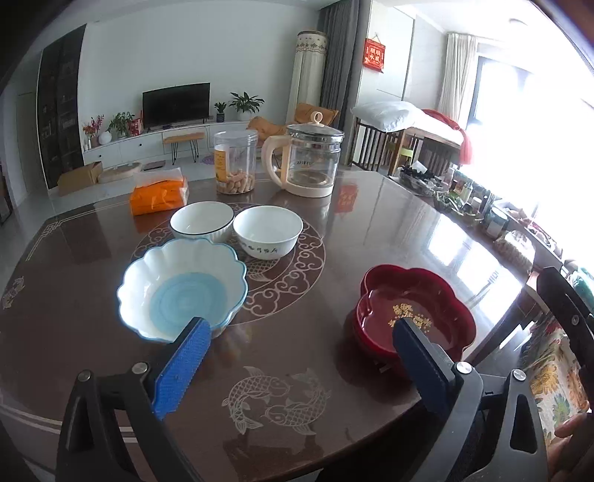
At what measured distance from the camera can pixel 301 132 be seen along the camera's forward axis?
0.498 meters

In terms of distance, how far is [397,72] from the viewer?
6.525 feet

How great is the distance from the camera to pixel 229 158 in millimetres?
503

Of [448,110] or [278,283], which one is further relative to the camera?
[448,110]

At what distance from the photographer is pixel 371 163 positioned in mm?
2382

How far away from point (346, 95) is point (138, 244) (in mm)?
2690

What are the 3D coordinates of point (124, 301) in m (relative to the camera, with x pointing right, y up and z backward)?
(-0.221, -0.058, -0.219)

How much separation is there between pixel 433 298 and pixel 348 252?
18.2 centimetres

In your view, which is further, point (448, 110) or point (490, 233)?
point (448, 110)

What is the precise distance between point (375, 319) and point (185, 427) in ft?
0.878

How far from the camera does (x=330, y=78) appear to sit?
2.153m

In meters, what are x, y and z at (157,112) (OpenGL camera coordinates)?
(-1.752, 1.748, -1.978)

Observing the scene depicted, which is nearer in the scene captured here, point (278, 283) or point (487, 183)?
point (278, 283)

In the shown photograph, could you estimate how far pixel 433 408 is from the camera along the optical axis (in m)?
0.061

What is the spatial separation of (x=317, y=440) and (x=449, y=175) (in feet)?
4.300

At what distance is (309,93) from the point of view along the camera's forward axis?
2.306 m

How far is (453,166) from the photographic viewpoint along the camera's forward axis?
98.73 inches
